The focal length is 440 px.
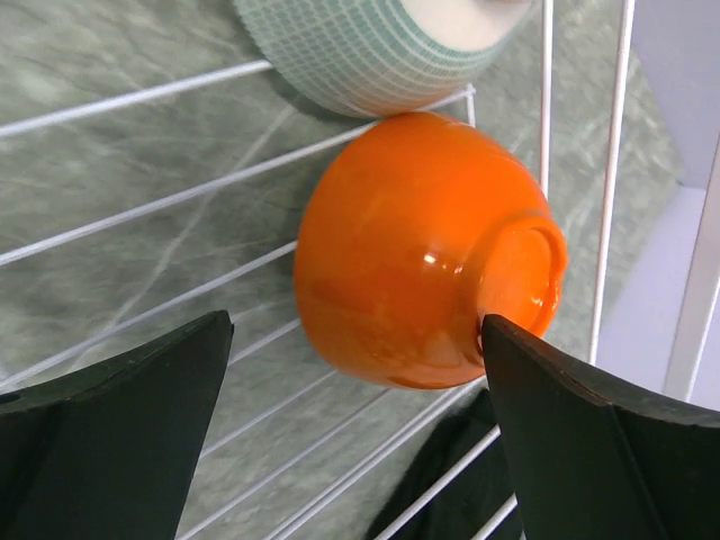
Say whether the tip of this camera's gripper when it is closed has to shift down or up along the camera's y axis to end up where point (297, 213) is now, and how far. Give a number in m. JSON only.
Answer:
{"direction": "up", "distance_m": 0.041}

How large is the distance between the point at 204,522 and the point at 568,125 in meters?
0.300

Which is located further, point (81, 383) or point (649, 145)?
point (649, 145)

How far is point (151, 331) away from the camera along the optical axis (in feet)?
0.531

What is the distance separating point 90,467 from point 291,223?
119 millimetres

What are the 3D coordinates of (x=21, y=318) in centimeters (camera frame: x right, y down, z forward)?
(-10.8, 1.6, 13.6)

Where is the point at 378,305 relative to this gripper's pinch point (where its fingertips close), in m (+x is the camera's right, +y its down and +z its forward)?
(0.008, -0.007, -0.014)

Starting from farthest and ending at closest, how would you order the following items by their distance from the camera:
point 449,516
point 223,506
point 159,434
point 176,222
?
point 449,516
point 223,506
point 176,222
point 159,434

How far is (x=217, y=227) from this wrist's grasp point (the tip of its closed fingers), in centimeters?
6.3

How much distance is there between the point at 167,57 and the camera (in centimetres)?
13.7

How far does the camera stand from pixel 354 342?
0.145 m

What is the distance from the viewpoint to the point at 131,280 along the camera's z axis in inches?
5.98

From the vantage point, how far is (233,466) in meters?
0.204

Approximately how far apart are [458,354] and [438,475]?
0.574 ft

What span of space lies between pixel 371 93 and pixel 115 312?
113 millimetres

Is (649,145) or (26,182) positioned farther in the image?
(649,145)

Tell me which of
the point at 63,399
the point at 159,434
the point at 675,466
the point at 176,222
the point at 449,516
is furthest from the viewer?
the point at 449,516

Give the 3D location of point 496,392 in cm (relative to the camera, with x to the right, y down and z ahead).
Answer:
(3.8, 3.7, 13.1)

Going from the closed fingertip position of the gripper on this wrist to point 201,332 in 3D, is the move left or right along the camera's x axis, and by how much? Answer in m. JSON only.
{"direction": "left", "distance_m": 0.042}

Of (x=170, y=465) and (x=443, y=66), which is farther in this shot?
(x=443, y=66)

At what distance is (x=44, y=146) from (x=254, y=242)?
73mm

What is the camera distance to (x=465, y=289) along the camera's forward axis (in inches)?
5.18

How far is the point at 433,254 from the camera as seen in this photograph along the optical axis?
130 mm

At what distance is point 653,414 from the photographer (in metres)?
0.065

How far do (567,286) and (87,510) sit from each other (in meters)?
0.338

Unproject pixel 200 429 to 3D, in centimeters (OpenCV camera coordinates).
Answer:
(-4.8, 4.6, 12.6)

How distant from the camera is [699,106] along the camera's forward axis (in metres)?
0.324
